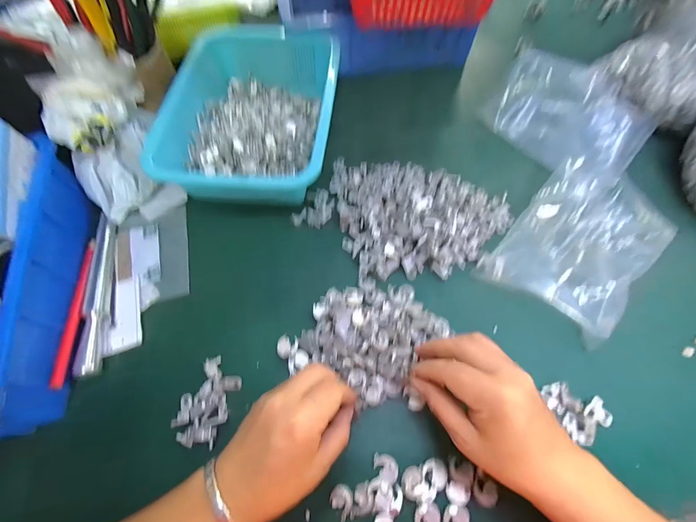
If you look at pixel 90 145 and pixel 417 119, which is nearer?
pixel 90 145

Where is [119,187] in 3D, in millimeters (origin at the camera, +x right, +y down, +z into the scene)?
(-260, -83, 379)

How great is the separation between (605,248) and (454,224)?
0.151 m

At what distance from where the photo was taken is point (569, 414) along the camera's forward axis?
0.301 metres

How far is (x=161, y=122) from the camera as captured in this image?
368 mm

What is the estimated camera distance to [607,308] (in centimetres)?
31.8

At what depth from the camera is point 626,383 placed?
403 mm

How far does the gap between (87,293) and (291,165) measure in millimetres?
250

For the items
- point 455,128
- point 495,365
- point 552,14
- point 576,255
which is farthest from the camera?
point 552,14

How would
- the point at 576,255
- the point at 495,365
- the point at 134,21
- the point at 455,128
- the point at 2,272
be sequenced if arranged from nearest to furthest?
the point at 495,365
the point at 2,272
the point at 576,255
the point at 134,21
the point at 455,128

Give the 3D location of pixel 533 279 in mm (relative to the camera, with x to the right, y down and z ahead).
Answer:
(187, 18, 336)

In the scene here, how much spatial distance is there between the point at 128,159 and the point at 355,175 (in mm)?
265

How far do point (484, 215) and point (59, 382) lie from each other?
460 millimetres

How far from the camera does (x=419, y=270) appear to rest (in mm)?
370

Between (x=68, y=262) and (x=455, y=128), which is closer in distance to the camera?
(x=68, y=262)

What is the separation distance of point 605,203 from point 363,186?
0.860 feet

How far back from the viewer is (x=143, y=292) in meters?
0.363

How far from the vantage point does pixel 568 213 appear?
0.358 metres

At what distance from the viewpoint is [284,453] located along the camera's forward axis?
22.1 cm

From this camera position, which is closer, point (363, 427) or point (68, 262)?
point (363, 427)

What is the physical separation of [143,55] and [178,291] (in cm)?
28.3

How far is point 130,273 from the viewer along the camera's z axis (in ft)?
1.224

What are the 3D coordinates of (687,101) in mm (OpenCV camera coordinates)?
(425, -199, 417)
